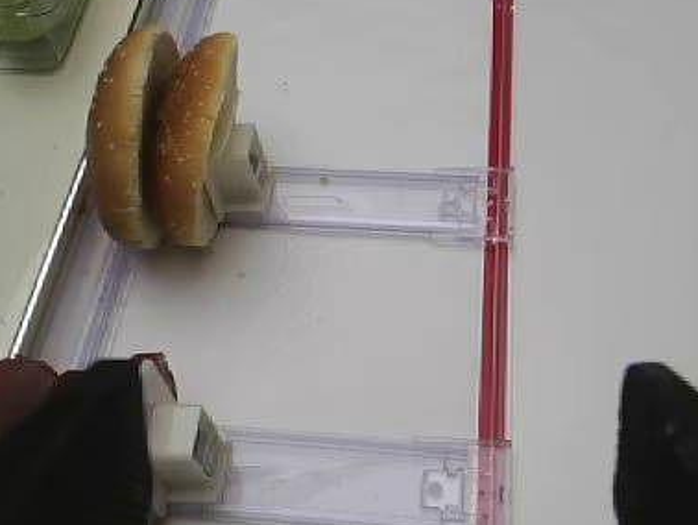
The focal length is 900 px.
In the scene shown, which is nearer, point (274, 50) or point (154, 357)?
point (154, 357)

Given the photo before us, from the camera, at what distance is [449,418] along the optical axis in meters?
0.35

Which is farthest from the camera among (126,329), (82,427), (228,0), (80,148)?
(228,0)

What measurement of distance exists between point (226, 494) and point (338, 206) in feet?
0.44

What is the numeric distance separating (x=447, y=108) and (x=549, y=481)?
0.18 meters

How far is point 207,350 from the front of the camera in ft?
1.24

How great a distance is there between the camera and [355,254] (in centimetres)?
39.6

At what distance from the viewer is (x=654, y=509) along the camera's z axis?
0.351ft

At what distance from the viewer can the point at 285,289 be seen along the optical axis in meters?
0.39

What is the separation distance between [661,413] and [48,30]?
0.41 m

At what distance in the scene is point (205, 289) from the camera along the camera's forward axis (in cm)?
39.3

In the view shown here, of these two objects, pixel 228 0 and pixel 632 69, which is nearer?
pixel 632 69

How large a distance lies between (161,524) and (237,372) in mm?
62

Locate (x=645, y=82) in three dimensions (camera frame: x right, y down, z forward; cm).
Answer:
(14.6, -8.8, 43.3)

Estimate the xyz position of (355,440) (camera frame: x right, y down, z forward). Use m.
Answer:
(0.003, 0.068, 0.352)

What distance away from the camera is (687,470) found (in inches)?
3.79

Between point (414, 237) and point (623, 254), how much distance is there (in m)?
0.09

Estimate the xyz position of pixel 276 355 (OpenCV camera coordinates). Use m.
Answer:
(-0.030, 0.038, 0.374)

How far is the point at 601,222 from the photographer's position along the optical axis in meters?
0.39

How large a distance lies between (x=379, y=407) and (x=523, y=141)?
14.7 centimetres

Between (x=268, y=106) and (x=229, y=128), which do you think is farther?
(x=268, y=106)

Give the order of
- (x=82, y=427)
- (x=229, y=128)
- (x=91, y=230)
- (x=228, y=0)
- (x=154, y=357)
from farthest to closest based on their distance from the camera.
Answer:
1. (x=228, y=0)
2. (x=91, y=230)
3. (x=229, y=128)
4. (x=154, y=357)
5. (x=82, y=427)

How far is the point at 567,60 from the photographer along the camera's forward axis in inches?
17.54
